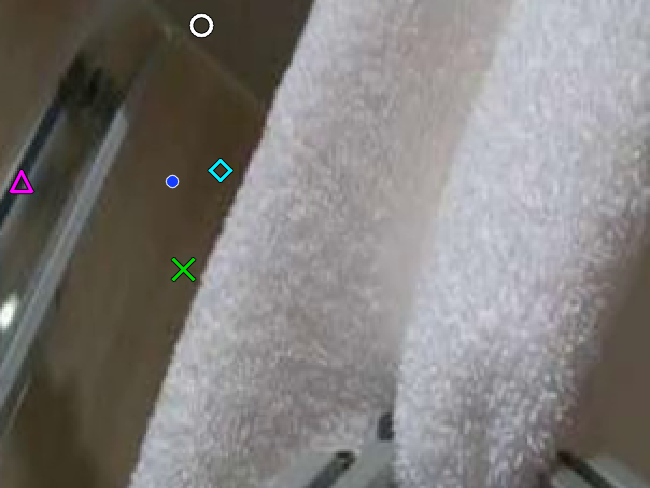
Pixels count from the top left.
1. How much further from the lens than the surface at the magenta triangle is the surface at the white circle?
~52.8 cm.
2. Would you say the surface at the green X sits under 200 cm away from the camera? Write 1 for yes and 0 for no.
1
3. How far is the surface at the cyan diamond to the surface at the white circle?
~15.1 cm.
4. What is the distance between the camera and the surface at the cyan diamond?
~103.9 cm.
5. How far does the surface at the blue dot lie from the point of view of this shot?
~99.9 cm.
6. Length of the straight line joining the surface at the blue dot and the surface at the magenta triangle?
~50.0 cm.
